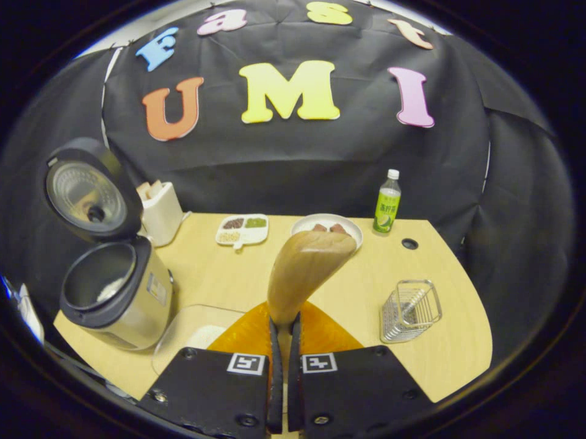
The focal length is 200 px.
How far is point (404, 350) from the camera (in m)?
0.217
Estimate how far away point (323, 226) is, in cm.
58.0
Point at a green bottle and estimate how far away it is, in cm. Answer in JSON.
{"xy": [387, 211], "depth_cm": 47.5}
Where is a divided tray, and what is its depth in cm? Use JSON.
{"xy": [243, 230], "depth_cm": 58.5}
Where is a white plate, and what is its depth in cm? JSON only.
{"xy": [327, 224], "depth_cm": 58.8}
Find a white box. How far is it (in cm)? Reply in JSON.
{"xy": [160, 211], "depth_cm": 50.0}
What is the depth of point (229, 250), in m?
0.527
